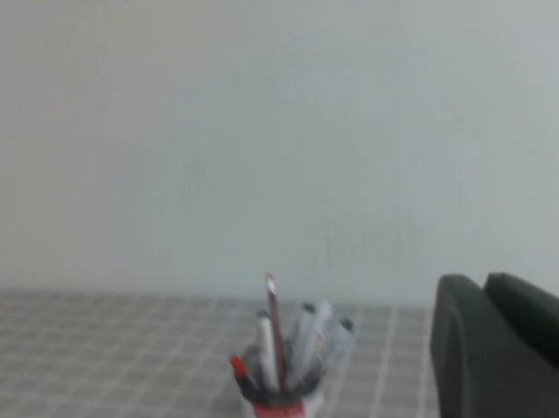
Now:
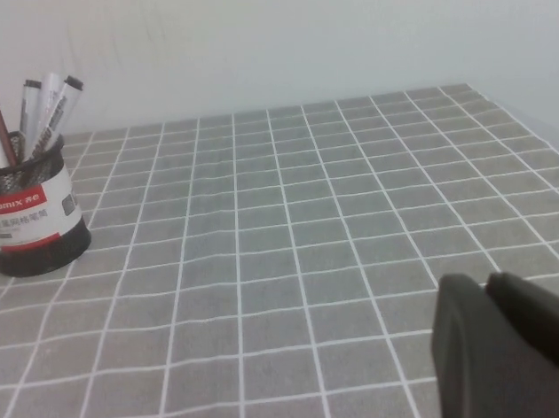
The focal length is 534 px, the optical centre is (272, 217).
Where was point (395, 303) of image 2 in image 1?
out of view
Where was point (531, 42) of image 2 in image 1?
out of view
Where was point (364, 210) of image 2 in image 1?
out of view
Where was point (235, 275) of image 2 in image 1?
out of view
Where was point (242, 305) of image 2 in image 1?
out of view
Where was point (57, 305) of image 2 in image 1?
out of view
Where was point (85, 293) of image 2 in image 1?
out of view
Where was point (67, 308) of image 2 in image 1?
out of view
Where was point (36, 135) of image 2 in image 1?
[306, 356]
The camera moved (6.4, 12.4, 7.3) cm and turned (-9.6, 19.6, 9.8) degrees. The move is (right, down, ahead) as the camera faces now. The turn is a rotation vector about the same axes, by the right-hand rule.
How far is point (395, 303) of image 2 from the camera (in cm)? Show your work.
Match in image 1: out of view, so can't triangulate
Depth ≈ 37.5 cm
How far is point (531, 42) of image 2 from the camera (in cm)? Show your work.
Match in image 1: out of view, so can't triangulate
Depth ≈ 74.3 cm
